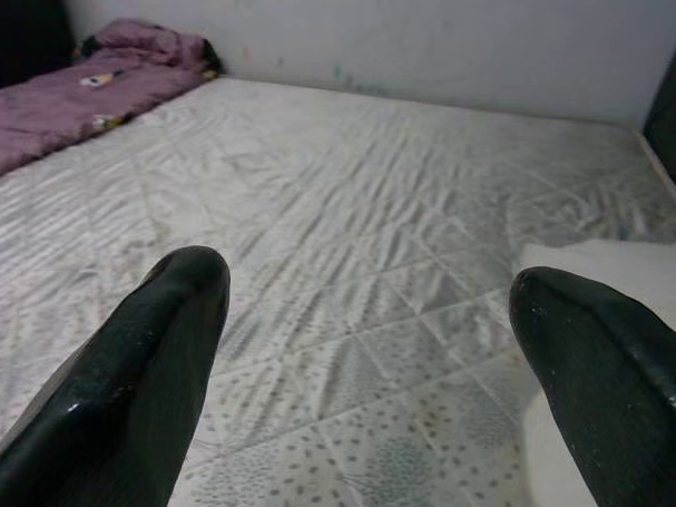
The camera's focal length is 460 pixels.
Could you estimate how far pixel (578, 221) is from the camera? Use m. 0.815 m
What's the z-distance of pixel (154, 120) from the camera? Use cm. 117.6 cm
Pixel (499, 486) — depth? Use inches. 17.0 in
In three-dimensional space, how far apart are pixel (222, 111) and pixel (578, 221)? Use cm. 92.5 cm
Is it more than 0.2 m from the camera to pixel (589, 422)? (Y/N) N
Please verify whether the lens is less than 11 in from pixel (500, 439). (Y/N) N
